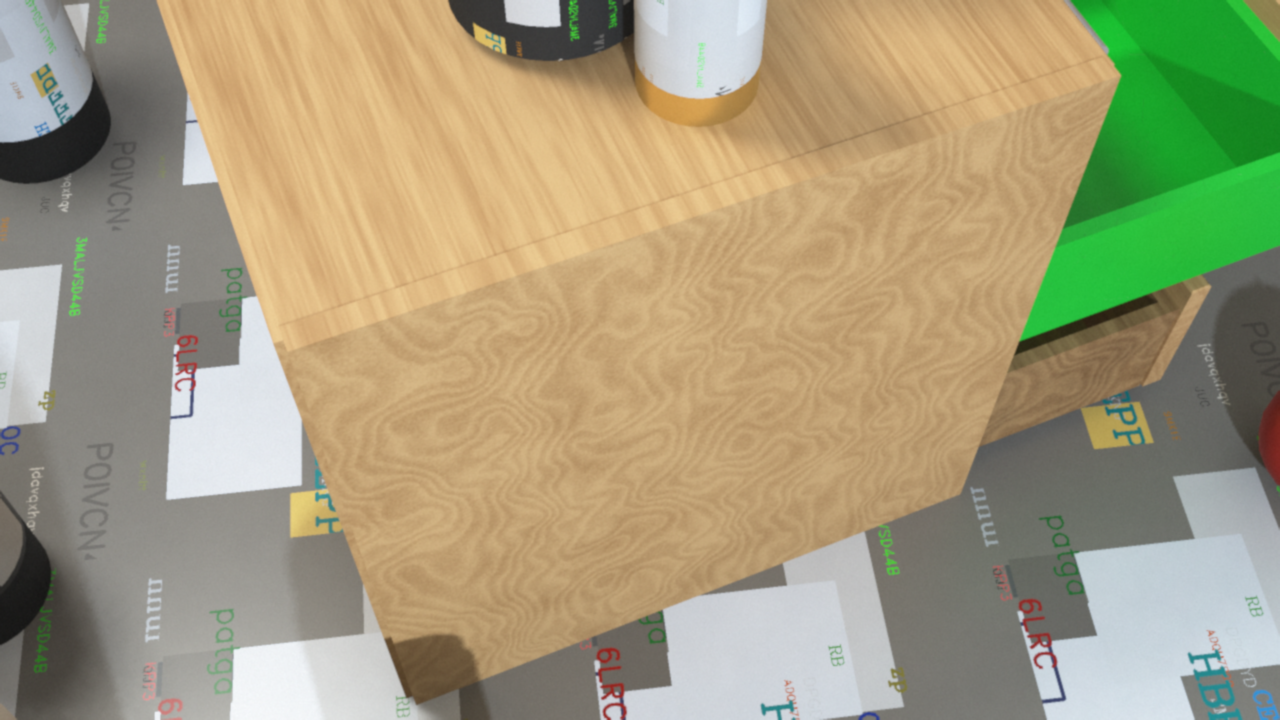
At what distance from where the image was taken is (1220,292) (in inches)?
35.71

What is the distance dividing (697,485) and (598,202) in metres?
0.21

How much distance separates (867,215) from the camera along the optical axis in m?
0.56

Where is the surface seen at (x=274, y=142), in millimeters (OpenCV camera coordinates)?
(-131, -78, 538)

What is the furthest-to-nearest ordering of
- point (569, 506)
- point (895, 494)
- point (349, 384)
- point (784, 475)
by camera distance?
point (895, 494) → point (784, 475) → point (569, 506) → point (349, 384)

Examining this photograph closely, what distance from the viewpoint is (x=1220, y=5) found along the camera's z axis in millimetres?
773

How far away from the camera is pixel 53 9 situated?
0.88 meters

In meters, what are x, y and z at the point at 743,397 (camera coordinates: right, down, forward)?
(0.044, 0.016, 0.640)

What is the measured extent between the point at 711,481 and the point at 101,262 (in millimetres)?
442

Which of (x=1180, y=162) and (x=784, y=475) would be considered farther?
(x=1180, y=162)

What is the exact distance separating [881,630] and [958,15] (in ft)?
1.15

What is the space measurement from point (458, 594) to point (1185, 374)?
0.45 metres

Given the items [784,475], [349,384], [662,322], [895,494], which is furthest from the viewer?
[895,494]

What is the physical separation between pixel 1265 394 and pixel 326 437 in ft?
1.89

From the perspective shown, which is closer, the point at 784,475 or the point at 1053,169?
the point at 1053,169

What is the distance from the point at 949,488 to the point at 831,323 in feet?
0.78

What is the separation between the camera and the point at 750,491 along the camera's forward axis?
720mm

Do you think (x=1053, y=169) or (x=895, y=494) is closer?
(x=1053, y=169)

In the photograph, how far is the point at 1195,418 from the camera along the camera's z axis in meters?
0.86

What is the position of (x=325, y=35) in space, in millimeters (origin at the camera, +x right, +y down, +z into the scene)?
(-118, -122, 566)

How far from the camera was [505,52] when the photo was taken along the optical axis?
0.55m

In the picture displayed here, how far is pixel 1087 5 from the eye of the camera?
0.87 metres

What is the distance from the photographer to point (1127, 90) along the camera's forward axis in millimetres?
833
